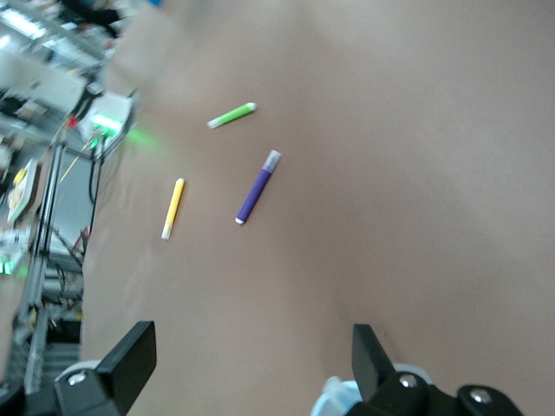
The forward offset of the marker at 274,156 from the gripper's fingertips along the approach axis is 0.392 meters.
